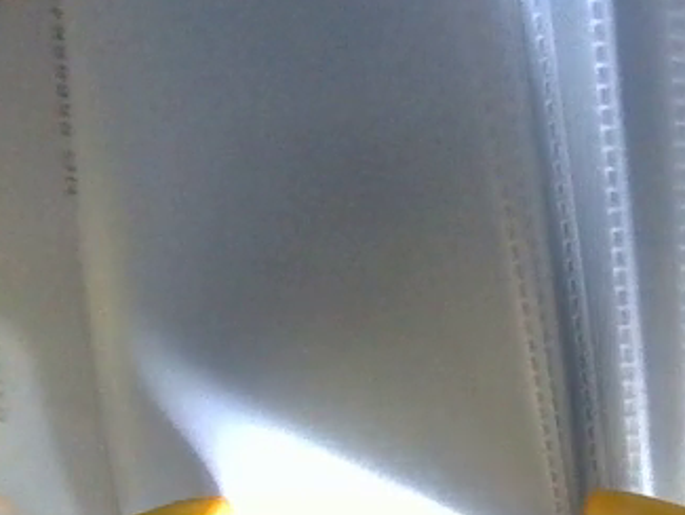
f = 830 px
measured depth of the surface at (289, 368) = 9.1 cm
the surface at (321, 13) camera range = 7.9 cm
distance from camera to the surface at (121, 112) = 9.0 cm
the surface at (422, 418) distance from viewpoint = 8.8 cm
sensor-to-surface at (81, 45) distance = 9.1 cm
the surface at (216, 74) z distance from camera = 8.5 cm
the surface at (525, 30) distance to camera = 7.6 cm
